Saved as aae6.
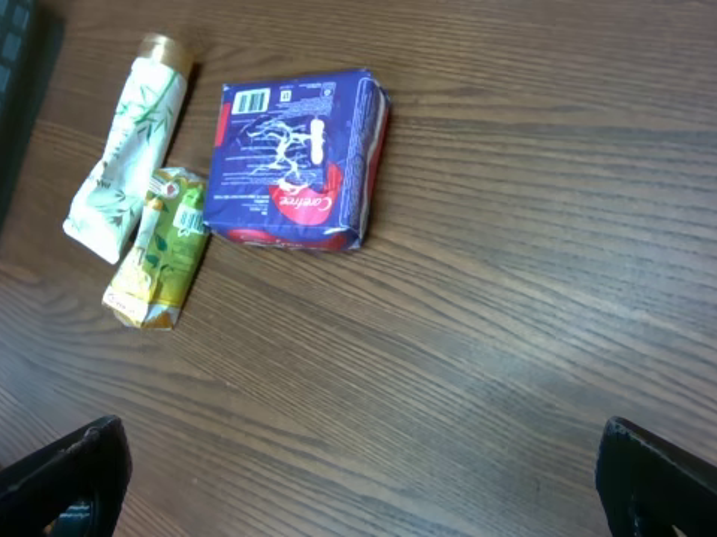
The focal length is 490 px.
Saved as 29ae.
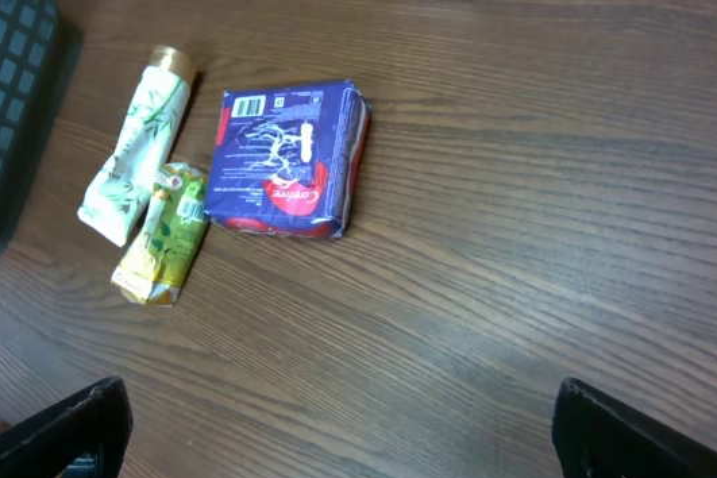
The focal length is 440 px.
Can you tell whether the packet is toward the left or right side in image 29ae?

Left.

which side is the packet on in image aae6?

Left.

